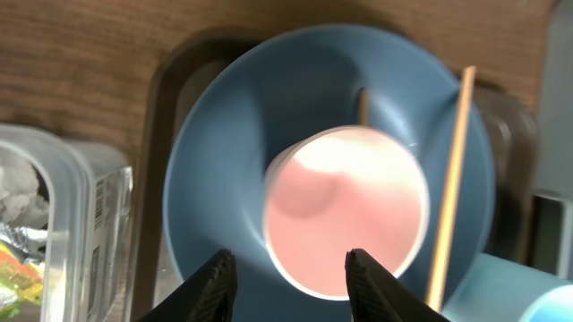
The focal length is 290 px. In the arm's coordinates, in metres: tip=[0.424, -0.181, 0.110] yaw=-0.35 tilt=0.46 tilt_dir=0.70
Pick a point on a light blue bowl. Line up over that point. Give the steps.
Light blue bowl: pixel (281, 97)
Going straight down, the gripper lands at: (249, 200)
Error right in the image: about 0.020 m
Error up in the image: about 0.070 m
Image right, in the arm's axes = (cos(yaw), sin(yaw)) = (cos(-0.35), sin(-0.35)) = (0.939, -0.343)
Image up, in the arm's axes = (-sin(yaw), cos(yaw)) = (0.343, 0.939)
Move = error right * image right + error up * image up = 0.020 * (0.939, -0.343) + 0.070 * (0.343, 0.939) = (0.043, 0.059) m
New position = tip + move = (0.424, -0.181) + (0.043, 0.059) = (0.467, -0.122) m
Length of the move = sqrt(0.043^2 + 0.059^2) = 0.073 m
Lined up before moving (within 0.02 m)? 0.073 >= 0.02, so no
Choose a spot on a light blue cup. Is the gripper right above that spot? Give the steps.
Light blue cup: pixel (506, 293)
Going straight down, the gripper lands at: (249, 200)
Error right in the image: about 0.147 m
Error up in the image: about -0.050 m
Image right, in the arm's axes = (cos(yaw), sin(yaw)) = (cos(-0.35), sin(-0.35)) = (0.939, -0.343)
Image up, in the arm's axes = (-sin(yaw), cos(yaw)) = (0.343, 0.939)
Move = error right * image right + error up * image up = 0.147 * (0.939, -0.343) + (-0.050) * (0.343, 0.939) = (0.121, -0.097) m
New position = tip + move = (0.424, -0.181) + (0.121, -0.097) = (0.545, -0.278) m
Length of the move = sqrt(0.121^2 + (-0.097)^2) = 0.155 m
Lined up (within 0.02 m)? 0.155 >= 0.02, so no
